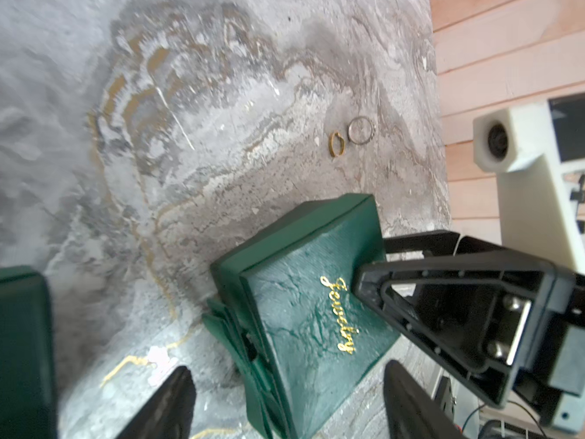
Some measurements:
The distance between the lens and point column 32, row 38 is three inches.
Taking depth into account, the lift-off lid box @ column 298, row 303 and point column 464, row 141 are twenty-one inches apart.
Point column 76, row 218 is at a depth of four inches.
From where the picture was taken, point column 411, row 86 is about fourteen inches away.
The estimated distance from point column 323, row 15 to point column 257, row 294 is eight inches.
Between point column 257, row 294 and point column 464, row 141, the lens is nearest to point column 257, row 294.
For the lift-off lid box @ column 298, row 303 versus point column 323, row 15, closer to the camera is the lift-off lid box @ column 298, row 303.
